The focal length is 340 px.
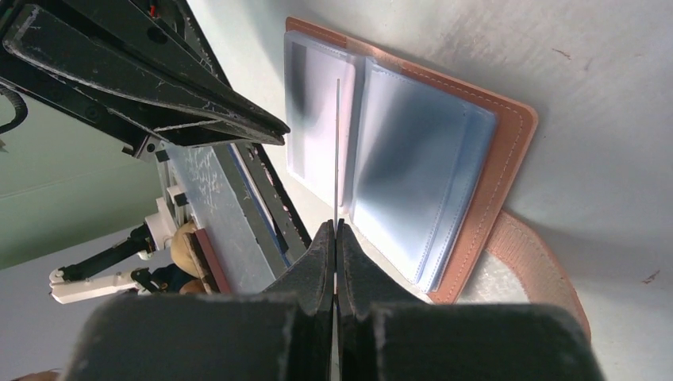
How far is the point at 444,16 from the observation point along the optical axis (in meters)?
0.125

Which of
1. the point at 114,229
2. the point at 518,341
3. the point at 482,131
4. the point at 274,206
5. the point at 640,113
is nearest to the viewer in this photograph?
the point at 518,341

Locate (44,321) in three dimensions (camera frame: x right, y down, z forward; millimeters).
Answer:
(-1359, 603, 1558)

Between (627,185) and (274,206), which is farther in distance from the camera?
(274,206)

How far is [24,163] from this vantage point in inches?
55.78

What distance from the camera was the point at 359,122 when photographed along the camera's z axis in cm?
17.2

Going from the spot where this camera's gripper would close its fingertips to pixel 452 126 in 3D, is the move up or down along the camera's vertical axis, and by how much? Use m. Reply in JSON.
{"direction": "up", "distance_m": 0.041}

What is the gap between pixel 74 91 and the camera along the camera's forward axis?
17.2cm

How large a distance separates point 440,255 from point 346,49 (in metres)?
0.110

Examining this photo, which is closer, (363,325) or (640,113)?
(363,325)

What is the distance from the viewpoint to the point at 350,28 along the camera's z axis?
0.554 ft

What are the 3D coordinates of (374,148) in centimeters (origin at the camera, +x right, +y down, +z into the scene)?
(1.7, -2.1, 16.7)

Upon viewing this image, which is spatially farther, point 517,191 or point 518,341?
point 517,191

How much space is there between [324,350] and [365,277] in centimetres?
3.5

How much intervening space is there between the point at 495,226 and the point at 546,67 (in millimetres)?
61

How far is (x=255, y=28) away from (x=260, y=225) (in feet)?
0.667

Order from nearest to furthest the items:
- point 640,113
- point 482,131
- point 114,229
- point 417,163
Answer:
point 640,113 → point 482,131 → point 417,163 → point 114,229

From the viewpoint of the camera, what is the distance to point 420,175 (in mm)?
149

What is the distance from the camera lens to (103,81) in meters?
0.158

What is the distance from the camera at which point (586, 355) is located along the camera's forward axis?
1.17 inches

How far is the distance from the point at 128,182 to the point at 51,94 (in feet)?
6.110

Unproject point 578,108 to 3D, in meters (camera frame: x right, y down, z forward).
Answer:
(0.070, -0.024, 0.100)

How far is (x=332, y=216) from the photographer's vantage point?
0.801ft

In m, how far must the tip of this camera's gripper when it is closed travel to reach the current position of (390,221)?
0.038

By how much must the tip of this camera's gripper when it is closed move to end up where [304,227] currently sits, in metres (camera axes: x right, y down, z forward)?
(-0.029, 0.015, 0.148)

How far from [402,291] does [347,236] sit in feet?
0.153

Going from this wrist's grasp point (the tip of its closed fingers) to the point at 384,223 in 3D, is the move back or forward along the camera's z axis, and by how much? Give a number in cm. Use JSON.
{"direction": "forward", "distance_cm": 3.0}
